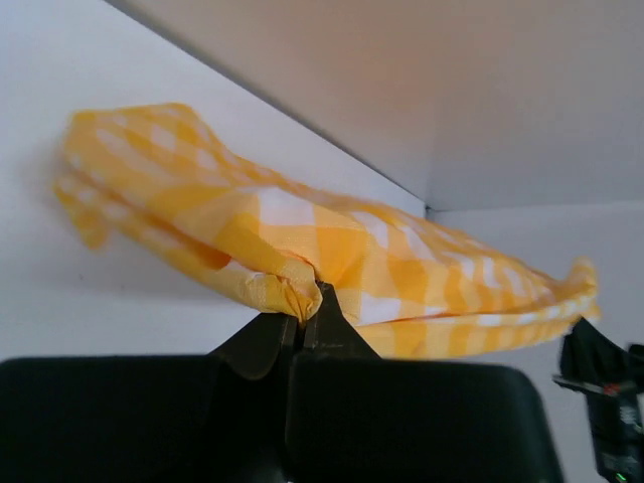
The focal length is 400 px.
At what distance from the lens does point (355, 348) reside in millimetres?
83

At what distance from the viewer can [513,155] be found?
0.678 meters

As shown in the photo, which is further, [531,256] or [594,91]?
[531,256]

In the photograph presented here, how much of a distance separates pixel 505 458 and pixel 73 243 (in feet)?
1.475

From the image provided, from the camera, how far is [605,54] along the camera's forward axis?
408 mm

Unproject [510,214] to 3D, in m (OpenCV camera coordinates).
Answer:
(0.461, -0.074, 0.962)

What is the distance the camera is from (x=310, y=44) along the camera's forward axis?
1.532 feet

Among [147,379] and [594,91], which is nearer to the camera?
[147,379]

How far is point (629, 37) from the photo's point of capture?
38.1cm

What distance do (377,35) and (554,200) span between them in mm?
642

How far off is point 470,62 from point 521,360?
0.692 meters

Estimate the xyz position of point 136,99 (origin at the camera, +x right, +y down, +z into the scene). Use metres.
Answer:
(-0.211, -0.166, 0.445)

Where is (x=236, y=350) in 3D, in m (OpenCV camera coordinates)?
(-0.018, 0.022, 0.082)

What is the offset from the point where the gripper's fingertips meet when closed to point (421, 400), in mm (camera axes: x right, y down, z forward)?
(14, -4, -118)

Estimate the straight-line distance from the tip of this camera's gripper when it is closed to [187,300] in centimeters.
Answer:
37.7

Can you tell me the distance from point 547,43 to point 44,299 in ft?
1.841

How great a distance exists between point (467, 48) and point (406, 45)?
67 millimetres

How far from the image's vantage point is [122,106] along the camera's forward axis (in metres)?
0.433

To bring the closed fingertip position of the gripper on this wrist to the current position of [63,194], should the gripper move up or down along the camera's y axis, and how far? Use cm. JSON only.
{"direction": "up", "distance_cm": 6.7}

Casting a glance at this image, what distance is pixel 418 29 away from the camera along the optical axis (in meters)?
0.413

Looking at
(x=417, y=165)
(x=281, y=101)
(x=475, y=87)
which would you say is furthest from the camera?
(x=417, y=165)

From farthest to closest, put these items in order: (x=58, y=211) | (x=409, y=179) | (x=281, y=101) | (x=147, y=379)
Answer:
1. (x=409, y=179)
2. (x=281, y=101)
3. (x=58, y=211)
4. (x=147, y=379)

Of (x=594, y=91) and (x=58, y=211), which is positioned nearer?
(x=58, y=211)

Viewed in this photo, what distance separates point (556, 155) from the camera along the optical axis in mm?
653

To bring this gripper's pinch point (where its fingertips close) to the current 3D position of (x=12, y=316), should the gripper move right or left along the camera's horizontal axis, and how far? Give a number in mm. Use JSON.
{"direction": "left", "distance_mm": 271}

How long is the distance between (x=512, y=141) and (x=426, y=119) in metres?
0.149

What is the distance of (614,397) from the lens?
456mm
